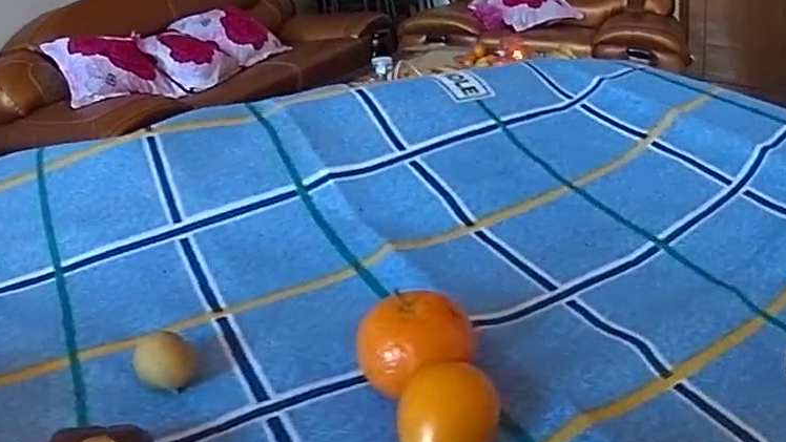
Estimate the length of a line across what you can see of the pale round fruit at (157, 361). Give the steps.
Actual size ≈ 3.0 cm
Edges: (131, 361), (199, 361)
Size in pixels = 199 - 131 = 68 px
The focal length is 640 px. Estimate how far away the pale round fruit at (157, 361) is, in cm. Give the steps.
Distance from the camera = focal length * actual size / size in pixels = 640 * 3.0 / 68 = 28.2 cm
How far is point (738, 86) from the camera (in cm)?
341.0
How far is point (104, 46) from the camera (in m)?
2.34
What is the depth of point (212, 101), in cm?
241.3
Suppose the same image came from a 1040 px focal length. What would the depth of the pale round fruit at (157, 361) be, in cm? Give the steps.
Distance from the camera = focal length * actual size / size in pixels = 1040 * 3.0 / 68 = 45.9 cm
